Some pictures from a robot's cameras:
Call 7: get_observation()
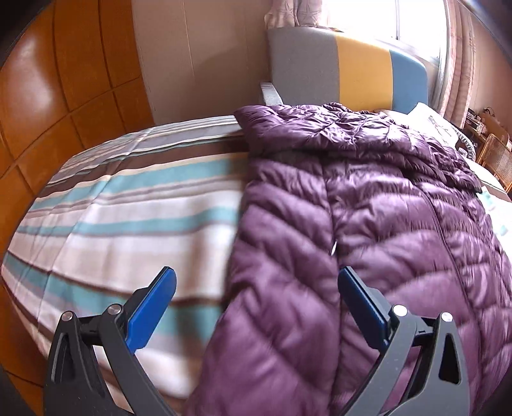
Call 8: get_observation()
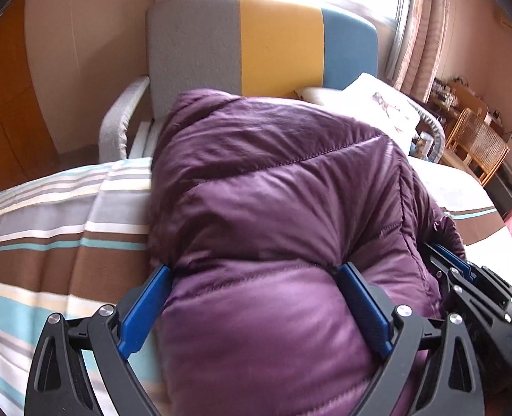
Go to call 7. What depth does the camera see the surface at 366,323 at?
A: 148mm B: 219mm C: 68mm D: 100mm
C
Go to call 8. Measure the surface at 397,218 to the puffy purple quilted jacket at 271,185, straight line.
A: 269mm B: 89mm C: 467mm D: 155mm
B
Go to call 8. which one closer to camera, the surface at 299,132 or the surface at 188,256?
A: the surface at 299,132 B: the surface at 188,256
B
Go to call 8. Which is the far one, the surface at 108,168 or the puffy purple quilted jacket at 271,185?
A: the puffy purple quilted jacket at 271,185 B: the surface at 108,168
B
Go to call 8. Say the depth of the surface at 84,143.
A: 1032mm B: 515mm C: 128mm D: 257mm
A
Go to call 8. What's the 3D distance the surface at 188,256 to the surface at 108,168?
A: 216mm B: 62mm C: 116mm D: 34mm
A
